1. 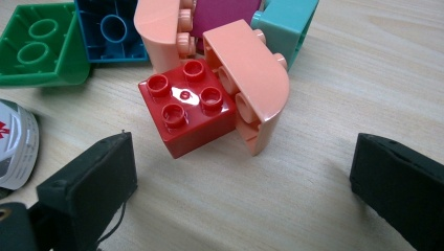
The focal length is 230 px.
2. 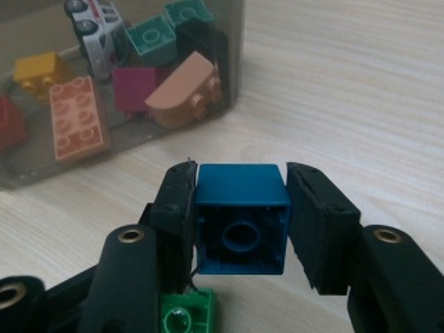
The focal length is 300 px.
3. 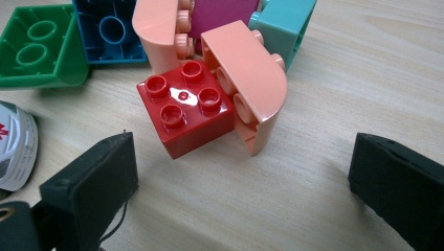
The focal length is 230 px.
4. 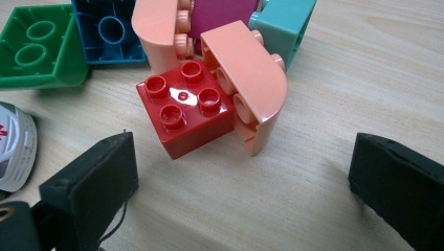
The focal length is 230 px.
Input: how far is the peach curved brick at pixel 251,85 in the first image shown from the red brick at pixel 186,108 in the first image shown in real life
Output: 2.8 centimetres
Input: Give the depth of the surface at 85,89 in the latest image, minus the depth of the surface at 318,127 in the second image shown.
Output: -8.6 centimetres
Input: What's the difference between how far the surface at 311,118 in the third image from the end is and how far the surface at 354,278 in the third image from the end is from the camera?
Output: 14.0 centimetres
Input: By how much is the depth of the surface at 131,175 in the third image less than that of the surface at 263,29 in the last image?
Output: 2.0 centimetres
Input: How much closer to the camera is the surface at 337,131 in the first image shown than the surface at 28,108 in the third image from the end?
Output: 4.1 centimetres
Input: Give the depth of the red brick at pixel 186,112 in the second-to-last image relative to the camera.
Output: 9.1 centimetres
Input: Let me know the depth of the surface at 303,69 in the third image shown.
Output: 12.6 centimetres
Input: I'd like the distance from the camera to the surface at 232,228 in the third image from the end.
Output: 9.6 centimetres
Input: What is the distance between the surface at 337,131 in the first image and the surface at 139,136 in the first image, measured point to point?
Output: 9.4 centimetres
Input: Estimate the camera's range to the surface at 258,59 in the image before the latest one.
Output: 8.7 centimetres
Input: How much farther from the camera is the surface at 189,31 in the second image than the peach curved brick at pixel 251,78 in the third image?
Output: 6.8 centimetres
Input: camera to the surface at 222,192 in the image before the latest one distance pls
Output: 9.5 centimetres
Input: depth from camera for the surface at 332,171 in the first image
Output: 9.9 centimetres
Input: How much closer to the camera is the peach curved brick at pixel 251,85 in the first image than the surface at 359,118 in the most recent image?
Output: 3.0 centimetres
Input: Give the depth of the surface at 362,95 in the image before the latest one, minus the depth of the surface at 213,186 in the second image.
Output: 2.1 centimetres
